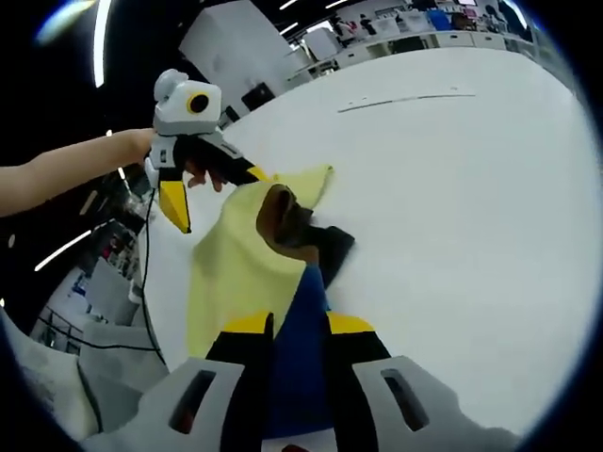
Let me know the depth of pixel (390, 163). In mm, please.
approximately 200 mm
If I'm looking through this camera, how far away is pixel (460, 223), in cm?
approximately 11.8 cm
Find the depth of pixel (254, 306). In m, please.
approximately 0.134 m
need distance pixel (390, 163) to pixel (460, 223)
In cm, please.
approximately 11.0 cm
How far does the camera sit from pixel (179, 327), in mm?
approximately 238 mm
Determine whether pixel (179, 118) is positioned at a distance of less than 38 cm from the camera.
yes
